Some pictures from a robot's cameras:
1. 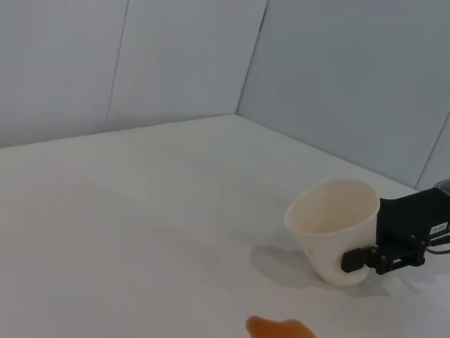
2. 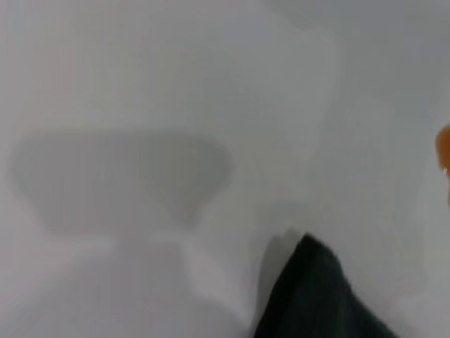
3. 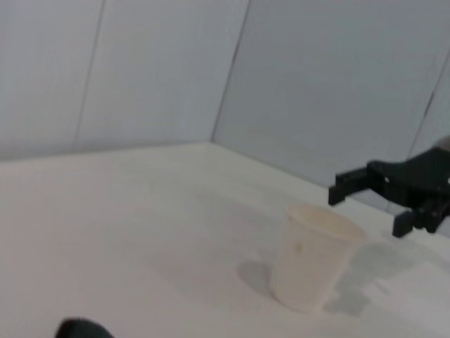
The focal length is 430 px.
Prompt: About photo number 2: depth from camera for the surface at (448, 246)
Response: approx. 9.7 inches

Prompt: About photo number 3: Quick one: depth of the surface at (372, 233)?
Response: approx. 26.5 inches

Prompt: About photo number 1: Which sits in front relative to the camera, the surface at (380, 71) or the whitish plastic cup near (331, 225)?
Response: the whitish plastic cup near (331, 225)

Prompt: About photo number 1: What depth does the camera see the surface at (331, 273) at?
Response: approx. 15.3 inches

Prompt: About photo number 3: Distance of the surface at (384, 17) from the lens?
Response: approx. 30.7 inches

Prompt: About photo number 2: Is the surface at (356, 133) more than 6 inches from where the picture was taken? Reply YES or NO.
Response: YES

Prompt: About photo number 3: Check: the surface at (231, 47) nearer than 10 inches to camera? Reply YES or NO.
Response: NO

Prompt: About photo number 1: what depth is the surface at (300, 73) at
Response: approx. 33.9 inches

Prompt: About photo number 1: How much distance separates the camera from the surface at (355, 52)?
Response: approx. 31.7 inches

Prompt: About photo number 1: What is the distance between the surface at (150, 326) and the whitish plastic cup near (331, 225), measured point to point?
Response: approx. 8.3 inches

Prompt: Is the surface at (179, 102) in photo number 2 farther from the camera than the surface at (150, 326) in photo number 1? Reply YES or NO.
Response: NO

